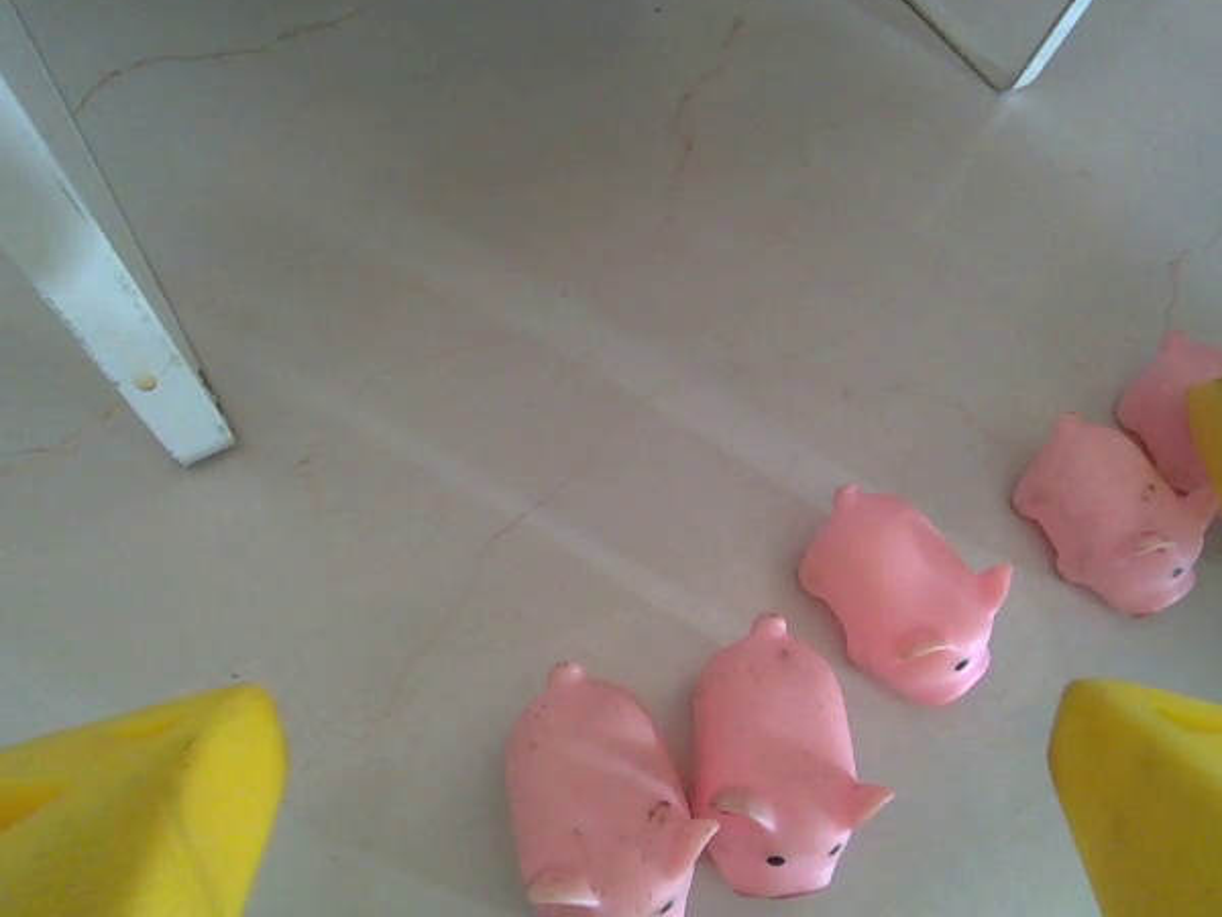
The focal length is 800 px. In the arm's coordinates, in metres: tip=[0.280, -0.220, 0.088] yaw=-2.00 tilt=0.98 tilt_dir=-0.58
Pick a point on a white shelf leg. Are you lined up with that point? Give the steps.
White shelf leg: pixel (115, 308)
Spot straight below the gripper: (604, 773)
Error right in the picture: about -0.084 m
Error up in the picture: about 0.061 m
Picture right, in the arm's axes = (cos(yaw), sin(yaw)) = (cos(-2.00), sin(-2.00)) = (-0.416, -0.909)
Picture up, in the arm's axes = (-sin(yaw), cos(yaw)) = (0.909, -0.416)
Move = error right * picture right + error up * picture up = -0.084 * (-0.416, -0.909) + 0.061 * (0.909, -0.416) = (0.090, 0.051) m
New position = tip + move = (0.280, -0.220) + (0.090, 0.051) = (0.370, -0.169) m
Length of the move = sqrt(0.090^2 + 0.051^2) = 0.103 m
Lined up (within 0.02 m)? 0.103 >= 0.02, so no
